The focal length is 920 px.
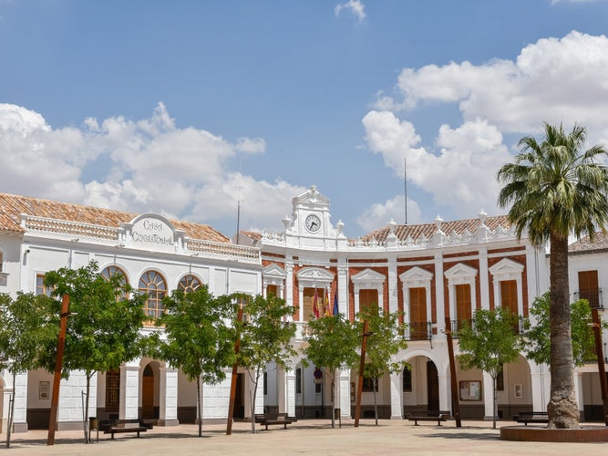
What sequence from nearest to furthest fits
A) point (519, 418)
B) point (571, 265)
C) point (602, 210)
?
point (602, 210) < point (519, 418) < point (571, 265)

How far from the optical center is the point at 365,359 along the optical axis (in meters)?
44.3

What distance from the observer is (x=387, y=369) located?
44.2m

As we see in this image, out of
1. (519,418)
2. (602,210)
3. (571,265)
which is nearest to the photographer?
(602,210)

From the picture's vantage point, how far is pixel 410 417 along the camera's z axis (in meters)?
43.8

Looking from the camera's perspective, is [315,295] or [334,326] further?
[315,295]

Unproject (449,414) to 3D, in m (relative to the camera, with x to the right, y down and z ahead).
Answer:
(7.42, 9.49, 46.77)

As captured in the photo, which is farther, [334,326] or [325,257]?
[325,257]

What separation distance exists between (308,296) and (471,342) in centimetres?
1251

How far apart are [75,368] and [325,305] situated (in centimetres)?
2102

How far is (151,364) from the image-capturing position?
153 feet

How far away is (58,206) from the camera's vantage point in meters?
44.2

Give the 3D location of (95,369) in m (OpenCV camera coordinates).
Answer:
(-7.26, 4.93, 31.79)

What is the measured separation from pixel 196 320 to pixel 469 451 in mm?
13636

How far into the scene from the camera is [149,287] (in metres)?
43.4

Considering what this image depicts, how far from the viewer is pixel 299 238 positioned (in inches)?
2009

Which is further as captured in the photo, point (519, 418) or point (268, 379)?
point (268, 379)

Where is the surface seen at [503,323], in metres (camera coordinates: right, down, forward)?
(8.93, 4.26, 41.17)

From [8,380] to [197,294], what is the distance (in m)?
9.17

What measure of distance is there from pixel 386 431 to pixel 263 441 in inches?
316

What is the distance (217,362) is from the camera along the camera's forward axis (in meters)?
35.1

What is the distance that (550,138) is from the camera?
32.6 meters

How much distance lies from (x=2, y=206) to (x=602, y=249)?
96.4ft
